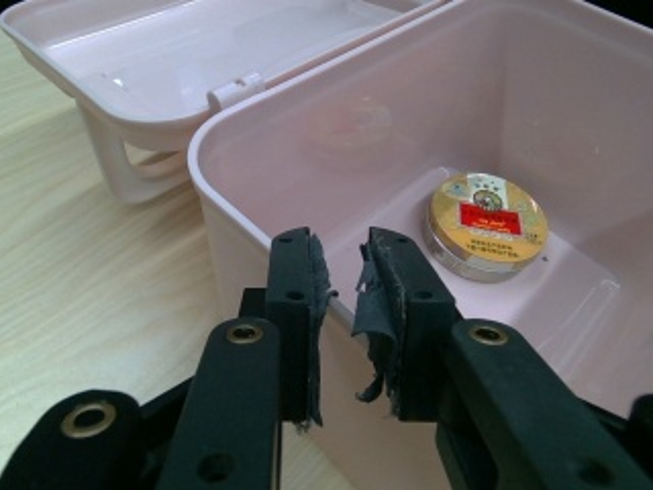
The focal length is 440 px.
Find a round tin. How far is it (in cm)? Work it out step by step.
Position in the image: (486, 225)
Endpoints: (441, 185), (522, 266)
Size in pixels = √((522 - 441)² + (266 - 185)²) = 115 px
Real size ≈ 6.8 cm
Depth = focal length · real size / size in pixels = 440 · 6.8 / 115 = 26.0 cm
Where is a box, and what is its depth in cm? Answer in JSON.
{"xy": [535, 92], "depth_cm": 25.5}
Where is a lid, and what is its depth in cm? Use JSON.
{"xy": [154, 56], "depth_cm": 24.1}
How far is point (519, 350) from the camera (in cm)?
6.7
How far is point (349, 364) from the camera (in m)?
0.105
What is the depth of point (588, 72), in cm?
23.0
